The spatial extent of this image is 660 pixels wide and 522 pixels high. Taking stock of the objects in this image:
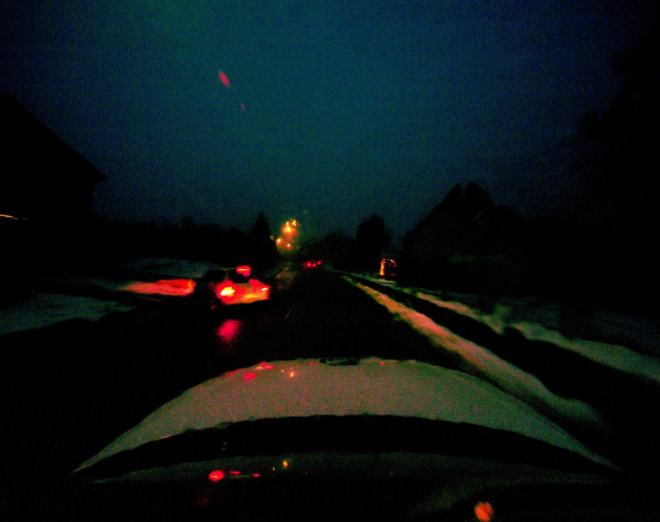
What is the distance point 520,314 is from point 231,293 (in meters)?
8.00

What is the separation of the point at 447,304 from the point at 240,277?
22.7 feet

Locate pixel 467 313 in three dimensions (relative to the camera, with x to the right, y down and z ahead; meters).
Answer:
(3.90, 1.47, 7.05)

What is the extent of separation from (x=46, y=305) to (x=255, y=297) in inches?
212

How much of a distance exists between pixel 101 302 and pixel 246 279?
4.31m

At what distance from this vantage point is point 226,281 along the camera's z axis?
7998 mm

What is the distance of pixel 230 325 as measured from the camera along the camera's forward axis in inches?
304

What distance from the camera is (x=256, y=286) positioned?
8.30 m

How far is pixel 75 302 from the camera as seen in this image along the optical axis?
7.51 meters

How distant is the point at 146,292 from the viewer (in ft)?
38.7

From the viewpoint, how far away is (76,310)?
23.5 ft

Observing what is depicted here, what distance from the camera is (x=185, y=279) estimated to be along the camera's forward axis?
14.0 m

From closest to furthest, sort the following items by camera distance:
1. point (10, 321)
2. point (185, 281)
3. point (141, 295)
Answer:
point (10, 321) → point (141, 295) → point (185, 281)

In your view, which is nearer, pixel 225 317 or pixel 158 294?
pixel 225 317

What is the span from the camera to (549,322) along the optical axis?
19.2 feet

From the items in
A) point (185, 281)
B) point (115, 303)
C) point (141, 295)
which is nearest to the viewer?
point (115, 303)

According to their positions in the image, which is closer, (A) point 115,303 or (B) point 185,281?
(A) point 115,303

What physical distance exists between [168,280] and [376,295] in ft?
38.0

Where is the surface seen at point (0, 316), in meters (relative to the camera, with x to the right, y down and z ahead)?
(-7.50, 1.26, 5.98)

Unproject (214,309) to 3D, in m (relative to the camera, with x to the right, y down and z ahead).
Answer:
(-3.59, 1.50, 8.01)

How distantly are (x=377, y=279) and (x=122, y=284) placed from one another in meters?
16.7

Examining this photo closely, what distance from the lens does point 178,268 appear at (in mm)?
17480
